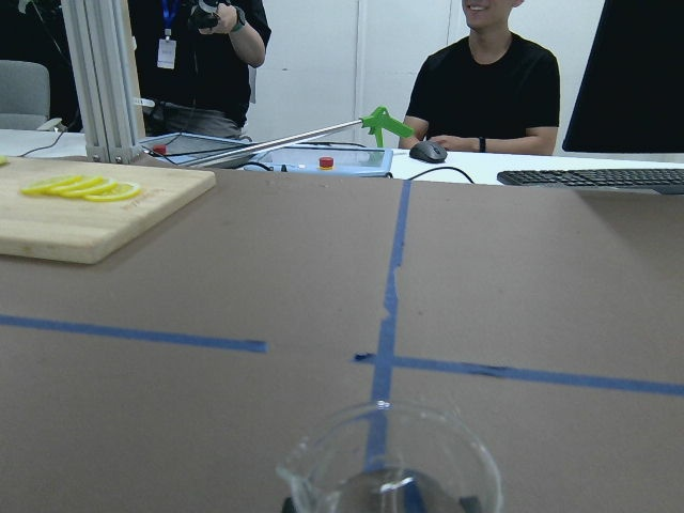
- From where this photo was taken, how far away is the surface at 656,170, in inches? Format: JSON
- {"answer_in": 42.7}
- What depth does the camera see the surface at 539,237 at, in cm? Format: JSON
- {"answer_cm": 47.6}
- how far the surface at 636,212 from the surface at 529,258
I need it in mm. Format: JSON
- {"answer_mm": 211}
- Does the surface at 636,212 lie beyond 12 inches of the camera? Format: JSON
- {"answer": true}
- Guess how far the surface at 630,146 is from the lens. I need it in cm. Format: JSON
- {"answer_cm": 67.9}
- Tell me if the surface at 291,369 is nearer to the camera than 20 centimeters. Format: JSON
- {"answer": false}
